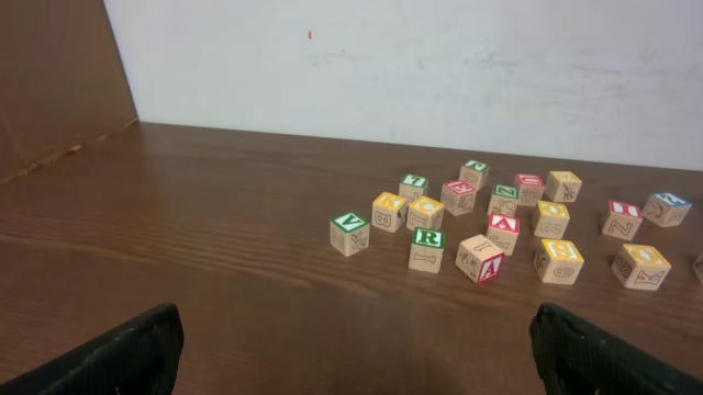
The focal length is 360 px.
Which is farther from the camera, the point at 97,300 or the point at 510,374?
the point at 97,300

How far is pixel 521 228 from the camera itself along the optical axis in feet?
1.34

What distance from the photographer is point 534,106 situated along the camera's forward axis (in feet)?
1.81

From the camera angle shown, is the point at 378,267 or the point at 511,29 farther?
the point at 511,29

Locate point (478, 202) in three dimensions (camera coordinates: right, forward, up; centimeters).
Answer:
(15.9, 45.7, -0.5)

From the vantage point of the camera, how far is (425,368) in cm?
26.1

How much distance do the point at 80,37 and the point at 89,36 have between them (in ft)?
0.06

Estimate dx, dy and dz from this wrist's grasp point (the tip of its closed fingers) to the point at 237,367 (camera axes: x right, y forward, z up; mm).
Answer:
(-84, 164, -90)

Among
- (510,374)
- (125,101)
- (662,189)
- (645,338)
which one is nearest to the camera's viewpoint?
(510,374)

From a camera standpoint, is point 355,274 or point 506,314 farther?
point 355,274

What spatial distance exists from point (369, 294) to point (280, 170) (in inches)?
10.55

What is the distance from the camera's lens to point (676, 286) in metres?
0.34

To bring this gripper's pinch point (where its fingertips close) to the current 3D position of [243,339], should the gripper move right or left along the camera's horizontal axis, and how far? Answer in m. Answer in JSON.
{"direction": "left", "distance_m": 0.086}

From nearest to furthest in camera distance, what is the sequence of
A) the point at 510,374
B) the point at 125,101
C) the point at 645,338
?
1. the point at 510,374
2. the point at 645,338
3. the point at 125,101

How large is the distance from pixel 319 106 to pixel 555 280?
44.1 cm

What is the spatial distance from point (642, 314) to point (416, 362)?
0.685 feet

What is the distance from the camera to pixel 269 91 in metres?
0.61

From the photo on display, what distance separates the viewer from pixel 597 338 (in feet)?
0.24

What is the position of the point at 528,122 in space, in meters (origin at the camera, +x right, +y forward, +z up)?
(0.278, 0.565, 0.121)

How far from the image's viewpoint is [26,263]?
346mm

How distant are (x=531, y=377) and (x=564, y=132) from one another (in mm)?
436

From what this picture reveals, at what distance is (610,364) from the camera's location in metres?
0.07

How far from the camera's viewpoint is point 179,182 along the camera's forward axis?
491mm

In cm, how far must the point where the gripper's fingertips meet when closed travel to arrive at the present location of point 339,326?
21.0

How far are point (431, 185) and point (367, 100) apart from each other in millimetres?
196

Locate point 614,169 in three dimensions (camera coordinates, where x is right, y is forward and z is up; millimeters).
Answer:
(403, 547, 45)

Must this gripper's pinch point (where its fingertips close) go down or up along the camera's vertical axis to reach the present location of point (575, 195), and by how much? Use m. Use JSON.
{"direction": "up", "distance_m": 0.037}
